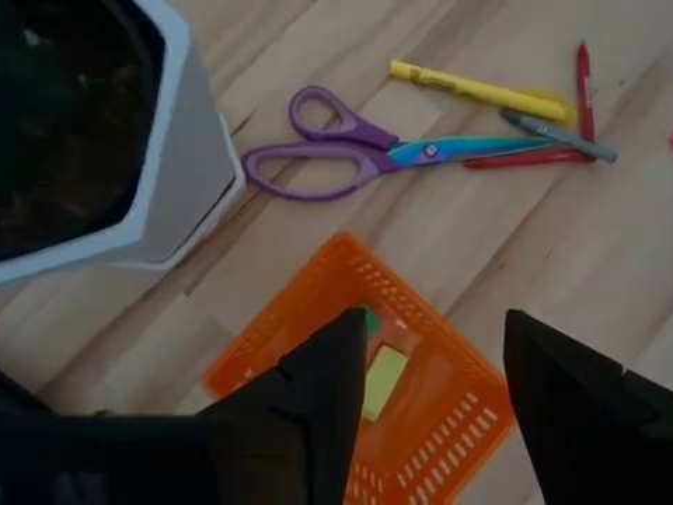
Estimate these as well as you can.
[INFO] the yellow stick at [481, 91] fingertip range: 25 centimetres.
[INFO] the white plant pot at [75, 140] L/R of the jaws: Left.
[INFO] hand lateral shift for the red crayon at [585, 77]: 12 centimetres right.
[INFO] claw tip to the orange bin at [432, 399] distance: 22 centimetres.
[INFO] fingertip centering move for the grey pen at [557, 136]: 10 centimetres right, 3 centimetres up.
[INFO] wrist image vertical delta from the gripper axis to the red crayon at [585, 77]: 7 centimetres up.
[INFO] Vertical direction from the tool axis to the white plant pot at [75, 140] in wrist view: Up.
[INFO] the red crayon at [585, 77] along-axis distance ahead of gripper: 26 centimetres.
